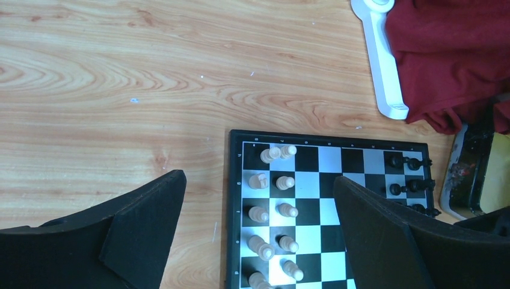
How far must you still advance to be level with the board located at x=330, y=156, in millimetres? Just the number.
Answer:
120
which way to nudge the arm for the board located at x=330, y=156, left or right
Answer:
right
